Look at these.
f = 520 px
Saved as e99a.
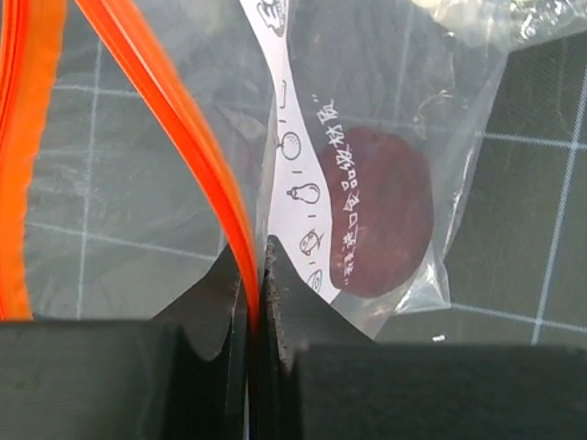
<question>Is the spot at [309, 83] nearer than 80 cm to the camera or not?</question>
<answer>yes</answer>
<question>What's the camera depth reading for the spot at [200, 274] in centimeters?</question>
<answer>37 cm</answer>
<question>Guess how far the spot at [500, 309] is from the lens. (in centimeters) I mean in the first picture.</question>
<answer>34 cm</answer>
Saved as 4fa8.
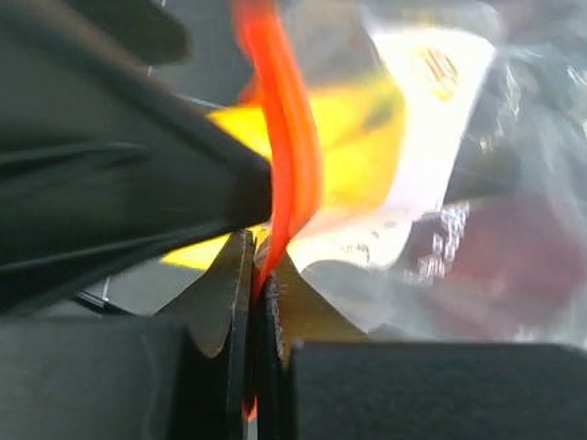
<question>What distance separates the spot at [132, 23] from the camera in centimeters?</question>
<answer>17 cm</answer>
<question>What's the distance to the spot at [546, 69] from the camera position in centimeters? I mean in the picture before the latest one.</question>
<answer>31 cm</answer>
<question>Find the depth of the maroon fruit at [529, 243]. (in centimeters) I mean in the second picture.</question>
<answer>32 cm</answer>
